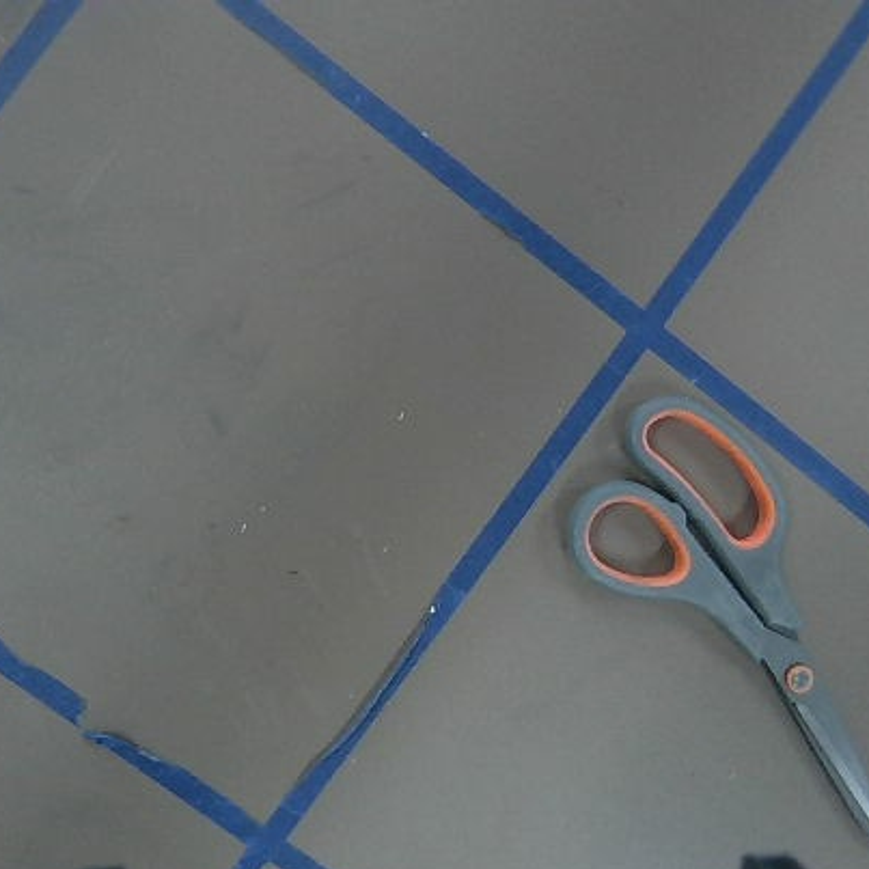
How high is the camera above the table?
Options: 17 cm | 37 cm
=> 37 cm
